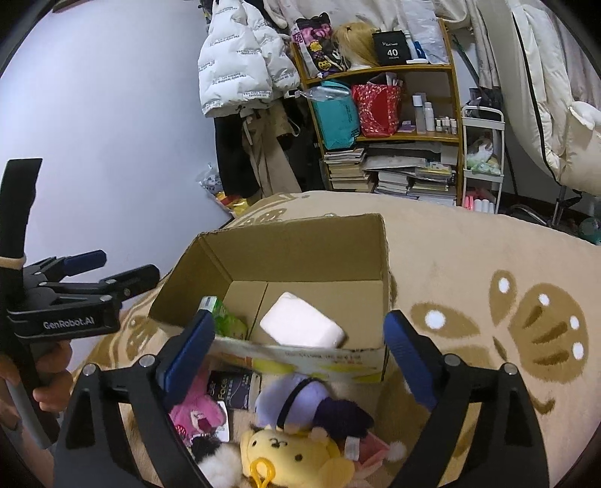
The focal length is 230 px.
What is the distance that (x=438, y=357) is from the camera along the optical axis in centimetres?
6.8

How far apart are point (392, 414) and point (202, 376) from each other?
21.4cm

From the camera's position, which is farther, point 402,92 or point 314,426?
point 402,92

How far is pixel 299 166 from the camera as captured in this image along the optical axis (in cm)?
118.4

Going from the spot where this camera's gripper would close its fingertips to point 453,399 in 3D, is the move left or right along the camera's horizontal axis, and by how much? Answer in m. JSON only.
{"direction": "right", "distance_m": 0.046}

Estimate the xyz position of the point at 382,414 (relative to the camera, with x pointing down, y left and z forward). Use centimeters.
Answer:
(16.4, -8.2, 17.6)

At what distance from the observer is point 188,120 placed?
3.346 ft

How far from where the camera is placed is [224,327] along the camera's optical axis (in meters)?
0.25

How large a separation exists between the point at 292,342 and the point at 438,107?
3.981ft

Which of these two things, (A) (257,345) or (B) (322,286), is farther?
(B) (322,286)

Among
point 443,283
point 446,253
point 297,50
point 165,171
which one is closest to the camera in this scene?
point 443,283

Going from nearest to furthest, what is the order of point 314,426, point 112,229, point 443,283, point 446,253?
point 314,426, point 443,283, point 446,253, point 112,229

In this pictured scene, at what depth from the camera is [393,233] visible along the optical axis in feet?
1.26

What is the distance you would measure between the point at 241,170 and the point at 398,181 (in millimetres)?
772

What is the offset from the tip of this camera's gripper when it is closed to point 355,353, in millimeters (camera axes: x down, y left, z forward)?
(32, -36, 10)

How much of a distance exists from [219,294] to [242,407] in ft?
0.60

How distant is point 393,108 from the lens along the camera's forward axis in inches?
32.10

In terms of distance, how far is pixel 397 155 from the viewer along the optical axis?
97.8 cm

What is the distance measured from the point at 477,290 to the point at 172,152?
52.02 inches

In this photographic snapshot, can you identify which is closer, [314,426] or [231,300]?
[314,426]

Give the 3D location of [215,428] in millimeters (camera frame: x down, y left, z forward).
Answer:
(203, 95, 190)

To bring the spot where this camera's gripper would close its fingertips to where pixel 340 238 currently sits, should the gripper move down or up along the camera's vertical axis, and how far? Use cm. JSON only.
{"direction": "up", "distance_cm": 4.8}

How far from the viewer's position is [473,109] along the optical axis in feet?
1.96

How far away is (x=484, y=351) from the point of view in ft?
0.59

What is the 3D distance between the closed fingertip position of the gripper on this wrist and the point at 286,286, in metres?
0.21

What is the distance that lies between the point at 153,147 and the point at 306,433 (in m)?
1.27

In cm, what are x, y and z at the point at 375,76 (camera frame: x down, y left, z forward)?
(-76.8, -33.3, 77.9)
